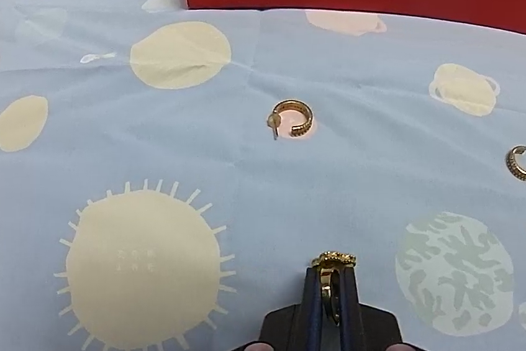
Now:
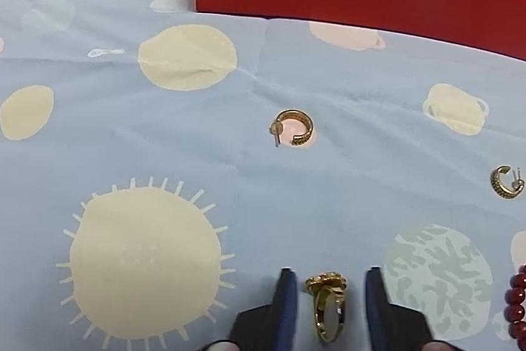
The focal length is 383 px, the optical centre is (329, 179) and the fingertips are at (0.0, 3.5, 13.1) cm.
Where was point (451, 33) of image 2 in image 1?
[456, 12]
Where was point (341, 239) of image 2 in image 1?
[347, 232]
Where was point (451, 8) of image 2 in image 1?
out of view
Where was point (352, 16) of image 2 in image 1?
[350, 1]
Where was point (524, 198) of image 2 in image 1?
out of view
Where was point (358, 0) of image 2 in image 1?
out of view
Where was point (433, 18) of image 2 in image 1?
out of view
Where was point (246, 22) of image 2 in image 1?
[240, 15]
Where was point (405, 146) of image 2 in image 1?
[412, 131]
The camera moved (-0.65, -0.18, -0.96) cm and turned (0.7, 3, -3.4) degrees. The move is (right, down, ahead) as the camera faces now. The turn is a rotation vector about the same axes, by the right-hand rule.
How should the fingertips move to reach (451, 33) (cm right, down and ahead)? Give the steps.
Match in image 1: (456, 12)
Lens distortion: too large to triangulate
Depth ≈ 22.2 cm
Right of the camera ≈ 7.7 cm
Down from the camera ≈ -9.3 cm
From the fingertips = (right, down, depth) − fingertips = (7.7, -9.3, 22.2) − (0.0, 3.5, 13.1) = (7.7, -12.8, 9.1) cm
Between the fingers? no
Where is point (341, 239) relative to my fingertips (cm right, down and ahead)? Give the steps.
Match in image 1: (347, 232)
Lens distortion: small
With the camera's turn undone = (347, 232) rotated by (-0.7, -3, 3.4) degrees = (324, 237)
Shift in x = 324 − 341 = -17 px
Pixels from centre = 324 − 329 = -5 px
Depth = (focal length × move right − pixels from centre × move ahead) ÷ shift = (383 × (-0.65) − (-5) × (-0.96)) ÷ (-17) = (-248.95 − 4.8) ÷ (-17) = -253.75 ÷ (-17) = 14.9 cm
Right of the camera = (x − centre x) × depth ÷ focal length = (341 − 329) × 14.9 ÷ 383 = 0.5 cm
Down from the camera = (y − centre y) × depth ÷ focal length = (239 − 179) × 14.9 ÷ 383 = 2.3 cm
From the fingertips = (right, down, depth) − fingertips = (0.5, 2.3, 14.9) − (0.0, 3.5, 13.1) = (0.5, -1.2, 1.8) cm
Between the fingers? no
